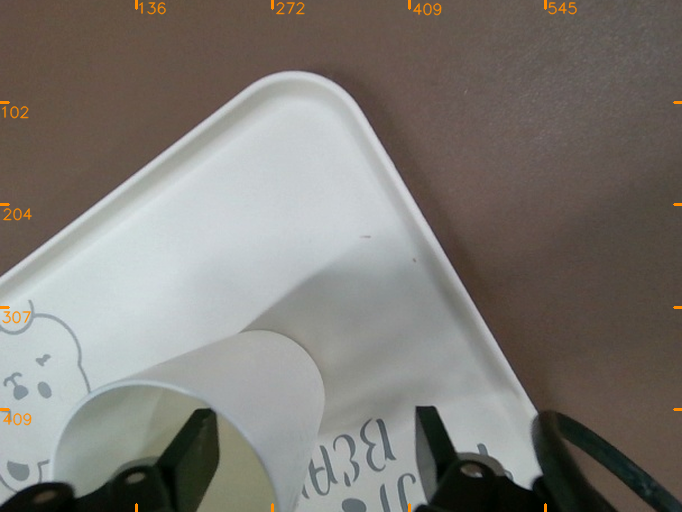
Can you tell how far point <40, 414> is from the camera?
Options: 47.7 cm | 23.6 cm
23.6 cm
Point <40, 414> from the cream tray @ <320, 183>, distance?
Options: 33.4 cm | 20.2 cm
20.2 cm
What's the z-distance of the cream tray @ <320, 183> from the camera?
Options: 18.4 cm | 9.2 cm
18.4 cm
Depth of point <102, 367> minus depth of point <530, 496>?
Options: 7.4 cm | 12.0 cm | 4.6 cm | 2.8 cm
12.0 cm
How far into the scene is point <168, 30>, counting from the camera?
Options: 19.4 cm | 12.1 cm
19.4 cm
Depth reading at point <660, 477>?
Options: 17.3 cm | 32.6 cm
17.3 cm
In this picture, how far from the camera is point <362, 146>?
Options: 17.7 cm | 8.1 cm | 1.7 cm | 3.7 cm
17.7 cm
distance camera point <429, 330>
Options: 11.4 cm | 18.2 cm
18.2 cm
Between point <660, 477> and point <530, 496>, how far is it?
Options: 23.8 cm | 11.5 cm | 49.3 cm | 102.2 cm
11.5 cm
